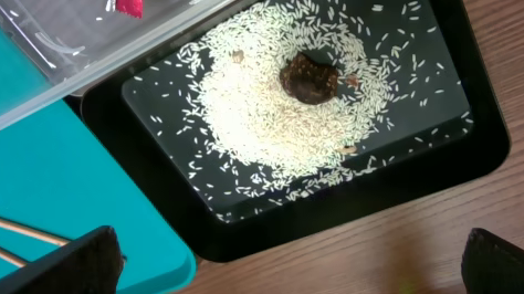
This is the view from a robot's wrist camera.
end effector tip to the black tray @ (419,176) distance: 21.9 cm
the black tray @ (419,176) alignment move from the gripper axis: 10.3 cm right; 9.2 cm down
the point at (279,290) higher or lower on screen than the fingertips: lower
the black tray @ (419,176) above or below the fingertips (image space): above
